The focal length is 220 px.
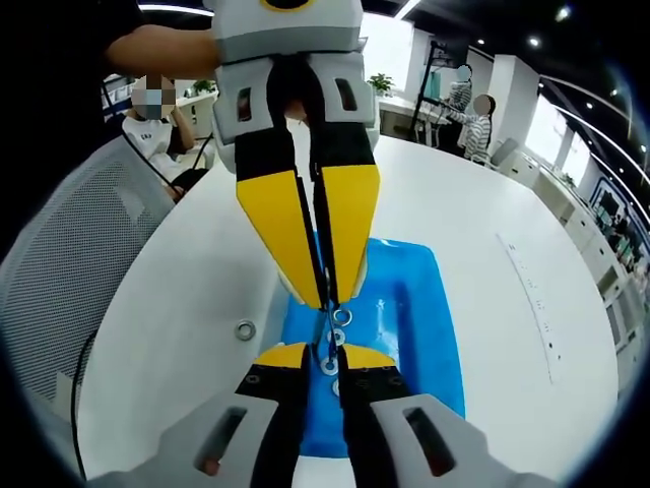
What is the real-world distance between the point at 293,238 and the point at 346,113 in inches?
2.26

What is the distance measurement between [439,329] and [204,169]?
3.199ft

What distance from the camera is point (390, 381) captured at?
7.0 centimetres

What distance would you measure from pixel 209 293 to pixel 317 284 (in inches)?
6.75

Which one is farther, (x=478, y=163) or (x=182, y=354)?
(x=478, y=163)

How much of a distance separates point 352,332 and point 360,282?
0.121m

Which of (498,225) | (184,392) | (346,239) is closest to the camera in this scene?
(346,239)

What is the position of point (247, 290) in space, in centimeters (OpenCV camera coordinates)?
(-7.8, 4.1, 19.9)

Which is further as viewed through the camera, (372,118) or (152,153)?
(152,153)

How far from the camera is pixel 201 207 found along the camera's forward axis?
0.928ft

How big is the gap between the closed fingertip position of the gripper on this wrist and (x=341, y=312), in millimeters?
65

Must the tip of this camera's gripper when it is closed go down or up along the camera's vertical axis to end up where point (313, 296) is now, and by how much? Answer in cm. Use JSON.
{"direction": "up", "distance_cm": 4.7}

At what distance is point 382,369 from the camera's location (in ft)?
0.260

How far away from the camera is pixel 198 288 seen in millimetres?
191

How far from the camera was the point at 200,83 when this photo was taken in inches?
88.81

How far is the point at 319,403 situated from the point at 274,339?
0.066 m

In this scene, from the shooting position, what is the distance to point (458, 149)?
1.588 metres

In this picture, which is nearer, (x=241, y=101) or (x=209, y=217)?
(x=241, y=101)

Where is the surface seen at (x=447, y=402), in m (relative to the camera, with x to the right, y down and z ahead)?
(0.082, 0.105, 0.101)

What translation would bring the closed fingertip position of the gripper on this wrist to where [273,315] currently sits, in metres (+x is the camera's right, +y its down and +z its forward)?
(-0.052, -0.001, 0.058)

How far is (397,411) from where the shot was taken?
51 mm

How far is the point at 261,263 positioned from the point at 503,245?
40.0cm

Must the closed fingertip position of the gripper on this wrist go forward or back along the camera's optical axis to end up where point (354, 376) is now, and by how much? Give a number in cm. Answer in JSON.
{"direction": "back", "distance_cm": 5.1}

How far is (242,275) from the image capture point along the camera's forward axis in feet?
0.691

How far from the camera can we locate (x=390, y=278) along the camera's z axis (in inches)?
8.42

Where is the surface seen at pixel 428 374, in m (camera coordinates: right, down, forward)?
(0.081, 0.100, 0.135)

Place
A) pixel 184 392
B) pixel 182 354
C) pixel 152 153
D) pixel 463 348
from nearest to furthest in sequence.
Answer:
1. pixel 184 392
2. pixel 182 354
3. pixel 463 348
4. pixel 152 153
